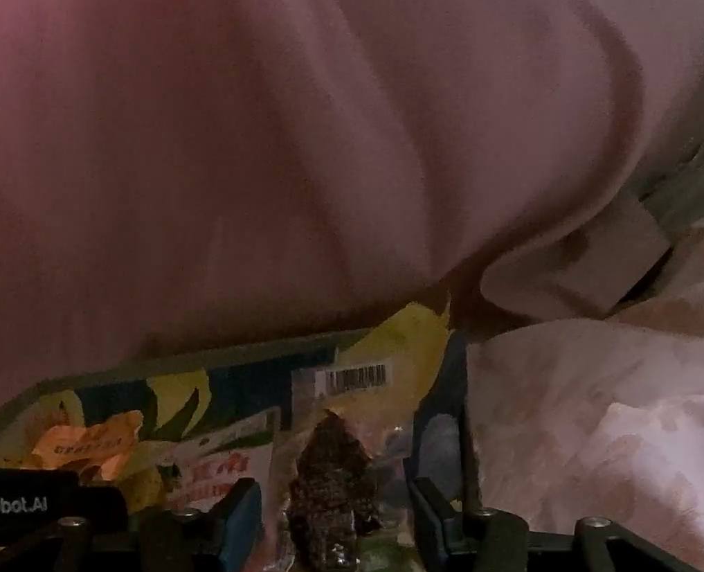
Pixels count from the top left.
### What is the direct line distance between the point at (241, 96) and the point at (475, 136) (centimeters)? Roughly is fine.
17

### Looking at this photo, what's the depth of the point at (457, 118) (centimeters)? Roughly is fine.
32

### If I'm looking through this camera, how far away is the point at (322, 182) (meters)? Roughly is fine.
0.35

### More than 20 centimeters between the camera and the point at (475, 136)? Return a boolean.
true

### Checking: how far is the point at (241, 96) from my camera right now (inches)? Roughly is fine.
14

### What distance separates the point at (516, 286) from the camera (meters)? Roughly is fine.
0.35

